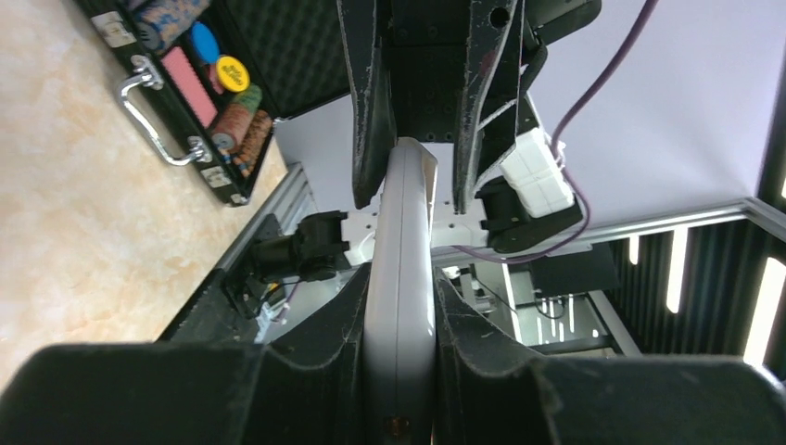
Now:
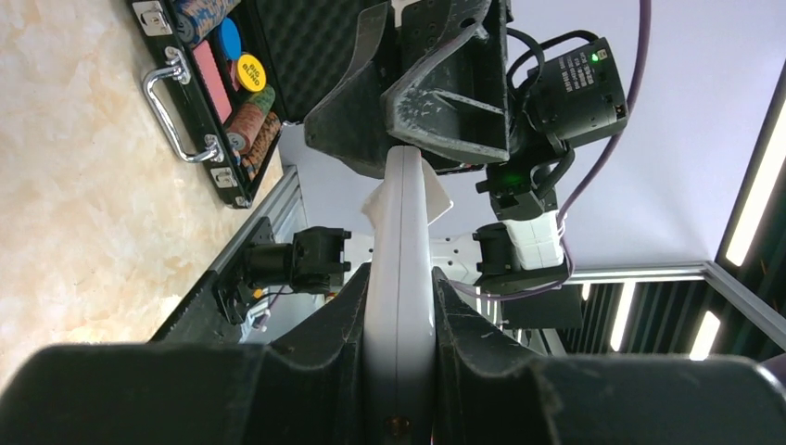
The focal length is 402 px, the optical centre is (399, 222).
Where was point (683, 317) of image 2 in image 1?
[743, 268]
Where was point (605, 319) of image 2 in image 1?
[658, 281]
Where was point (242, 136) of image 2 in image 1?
[229, 135]
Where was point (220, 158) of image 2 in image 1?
[207, 159]
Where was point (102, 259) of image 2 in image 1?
[96, 262]
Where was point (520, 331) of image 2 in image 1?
[552, 299]
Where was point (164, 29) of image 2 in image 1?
[126, 38]
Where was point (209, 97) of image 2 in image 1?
[185, 100]
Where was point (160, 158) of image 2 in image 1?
[146, 164]
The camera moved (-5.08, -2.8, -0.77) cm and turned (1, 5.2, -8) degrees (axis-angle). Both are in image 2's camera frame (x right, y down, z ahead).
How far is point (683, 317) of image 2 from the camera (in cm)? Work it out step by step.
In image 1: (743, 268)
Lens distortion: small
With the camera's turn undone = (743, 268) rotated by (-1, -5.2, 8) degrees = (676, 314)
Parallax in x = 676 − 683 = -7 px, too small to triangulate
Depth ≈ 288.7 cm
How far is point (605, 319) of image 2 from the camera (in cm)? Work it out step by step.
In image 1: (658, 281)
Lens distortion: small
With the camera's turn undone = (658, 281) rotated by (-1, -5.2, 8) degrees = (600, 316)
Parallax in x = 600 − 605 = -5 px, too small to triangulate
Depth ≈ 409.4 cm
